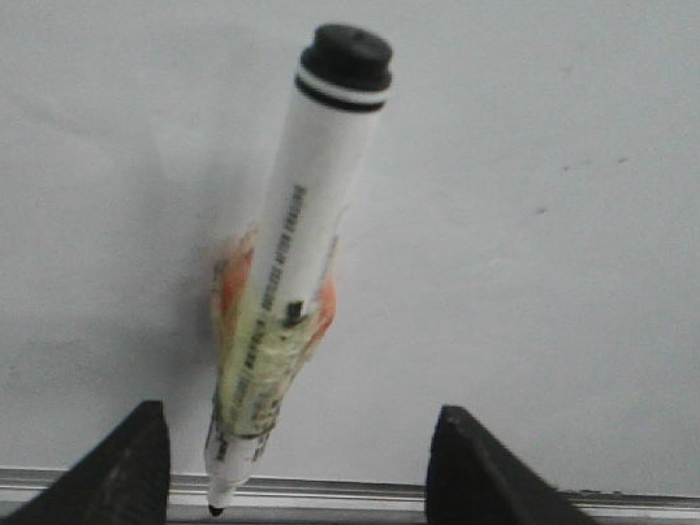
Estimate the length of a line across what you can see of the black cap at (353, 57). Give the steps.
True span ≈ 1.3 cm
Opposite edges: (313, 44), (387, 69)
Apparent span = √((387 − 313)² + (69 − 44)²) = 78 px
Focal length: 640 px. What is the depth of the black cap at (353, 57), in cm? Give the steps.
Depth = focal length × true span / apparent span = 640 × 1.3 / 78 = 10.7 cm
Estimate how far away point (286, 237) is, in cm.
12.2
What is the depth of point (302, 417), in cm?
20.4
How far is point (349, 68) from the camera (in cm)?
10.7
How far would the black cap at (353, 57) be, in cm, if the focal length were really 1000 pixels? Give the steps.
Depth = focal length × true span / apparent span = 1000 × 1.3 / 78 = 16.7 cm
